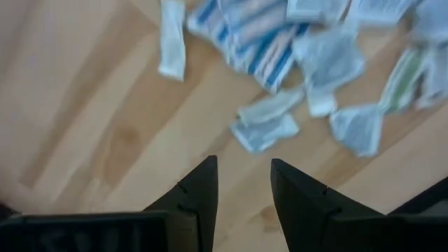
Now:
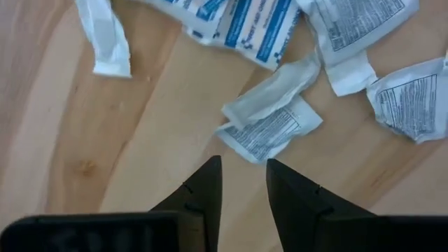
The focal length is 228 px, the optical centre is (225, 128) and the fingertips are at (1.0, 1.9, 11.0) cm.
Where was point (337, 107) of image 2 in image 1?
[310, 122]
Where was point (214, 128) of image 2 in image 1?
[229, 122]
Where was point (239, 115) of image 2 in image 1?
[247, 117]
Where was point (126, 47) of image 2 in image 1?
[183, 60]
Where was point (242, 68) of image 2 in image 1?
[254, 87]
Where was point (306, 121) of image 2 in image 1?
[288, 128]
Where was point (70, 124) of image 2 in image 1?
[130, 101]
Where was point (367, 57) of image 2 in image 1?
[332, 95]
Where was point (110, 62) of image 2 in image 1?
[171, 67]
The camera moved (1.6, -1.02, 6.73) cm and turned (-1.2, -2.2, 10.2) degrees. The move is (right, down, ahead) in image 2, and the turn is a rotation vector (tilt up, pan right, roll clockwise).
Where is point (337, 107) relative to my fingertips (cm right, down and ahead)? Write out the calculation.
In image 1: (310, 122)
Lens distortion: small
Corrected for the turn = (310, 122) rotated by (1.2, 2.2, -10.2) degrees = (317, 101)
Disparity in x = 317 − 337 = -20 px
Pixels from centre = 317 − 225 = 92 px
Depth = (focal length × move right − pixels from centre × move ahead) / disparity = (228 × 1.6 − 92 × 6.73) / (-20) = (364.8 − 619.16) / (-20) = -254.36 / (-20) = 12.7 cm
Right of the camera = (x − centre x) × depth / focal length = (337 − 225) × 12.7 / 228 = 6.2 cm
Down from the camera = (y − centre y) × depth / focal length = (107 − 128) × 12.7 / 228 = -1.2 cm
Offset = (right, down, depth) − fingertips = (6.2, -1.2, 12.7) − (1.0, 1.9, 11.0) = (5.2, -3.1, 1.7) cm
Would the fingertips close on that exact spot? no
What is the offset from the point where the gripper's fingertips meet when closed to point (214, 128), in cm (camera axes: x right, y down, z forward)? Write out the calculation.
In image 1: (229, 122)
Lens distortion: small
Corrected for the turn = (229, 122) rotated by (1.2, 2.2, -10.2) degrees = (236, 116)
Disparity in x = 236 − 214 = 22 px
Pixels from centre = 236 − 225 = 11 px
Depth = (focal length × move right − pixels from centre × move ahead) / disparity = (228 × 1.6 − 11 × 6.73) / 22 = (364.8 − 74.03) / 22 = 290.77 / 22 = 13.2 cm
Right of the camera = (x − centre x) × depth / focal length = (214 − 225) × 13.2 / 228 = -0.6 cm
Down from the camera = (y − centre y) × depth / focal length = (128 − 128) × 13.2 / 228 = 0.0 cm
Offset = (right, down, depth) − fingertips = (-0.6, 0.0, 13.2) − (1.0, 1.9, 11.0) = (-1.6, -1.9, 2.2) cm
Would the fingertips close on that exact spot? no
